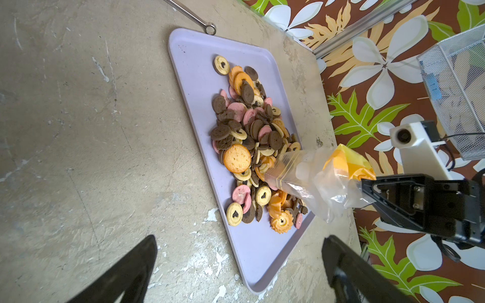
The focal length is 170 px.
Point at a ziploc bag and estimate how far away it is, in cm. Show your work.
Location: (320, 176)
Edge pixels: (307, 205), (345, 146)
Span in pixels = √((345 - 307)² + (205 - 146)²) = 70 px
Actual span ≈ 8.8 cm
Depth = focal length · actual span / span in pixels = 170 · 8.8 / 70 = 21.4 cm
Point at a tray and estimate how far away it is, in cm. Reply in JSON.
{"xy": [261, 248], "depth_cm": 28.1}
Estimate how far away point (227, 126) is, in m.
0.252
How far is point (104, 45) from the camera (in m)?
0.185
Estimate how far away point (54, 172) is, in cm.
14.3
